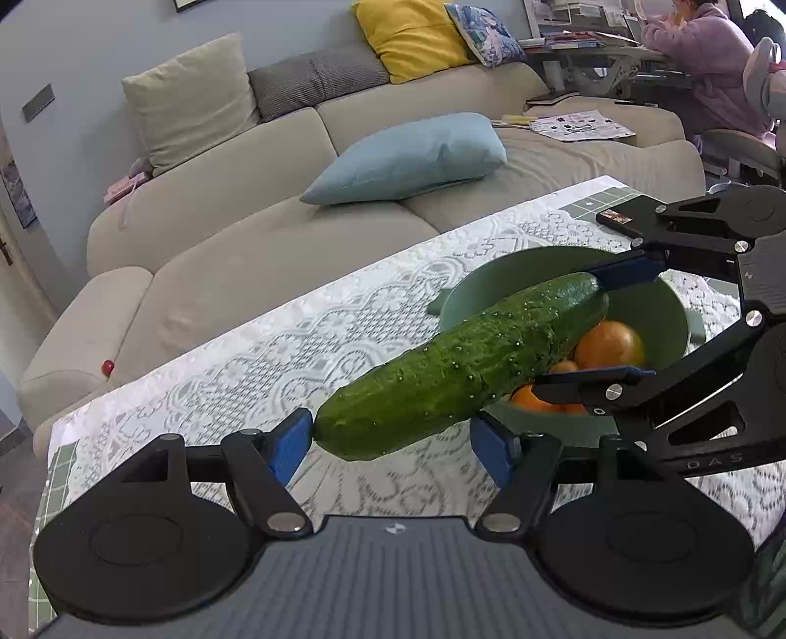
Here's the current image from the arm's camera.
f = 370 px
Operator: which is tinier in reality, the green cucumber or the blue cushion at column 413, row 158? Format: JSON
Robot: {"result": "green cucumber"}
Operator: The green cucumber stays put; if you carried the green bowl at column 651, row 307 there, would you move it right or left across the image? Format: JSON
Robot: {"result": "left"}
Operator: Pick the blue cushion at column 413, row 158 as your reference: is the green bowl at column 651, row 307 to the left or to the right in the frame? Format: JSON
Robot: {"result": "right"}
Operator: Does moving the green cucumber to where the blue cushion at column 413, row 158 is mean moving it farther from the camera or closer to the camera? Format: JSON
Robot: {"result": "farther"}
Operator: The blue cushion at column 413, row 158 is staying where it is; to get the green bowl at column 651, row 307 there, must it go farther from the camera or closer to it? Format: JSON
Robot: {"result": "farther"}
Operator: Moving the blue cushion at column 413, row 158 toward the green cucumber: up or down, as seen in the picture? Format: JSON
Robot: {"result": "down"}
